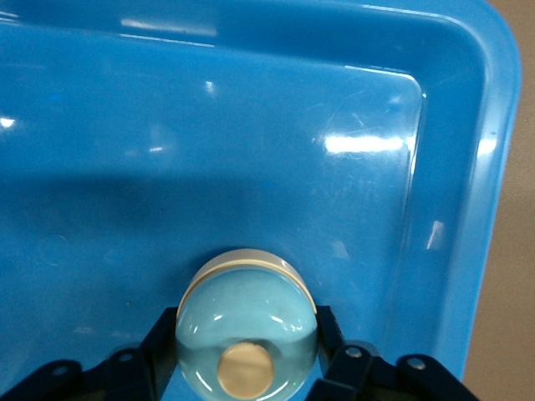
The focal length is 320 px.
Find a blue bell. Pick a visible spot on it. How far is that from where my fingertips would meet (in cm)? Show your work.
Where the fingertips would meet: at (248, 319), depth ≈ 16.4 cm
Blue bell: at (247, 330), depth ≈ 11.4 cm
Ahead = object depth − fingertip depth = 11.4 − 16.4 = -5.0 cm
Right of the fingertips ≈ 0.3 cm
Down from the fingertips ≈ -1.4 cm
Distance = √(ahead² + right² + down²) = √((-5.0)² + 0.3² + (-1.4)²) = 5.2 cm
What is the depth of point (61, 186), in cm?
16.0
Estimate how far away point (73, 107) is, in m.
0.156
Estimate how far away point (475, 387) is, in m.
0.167
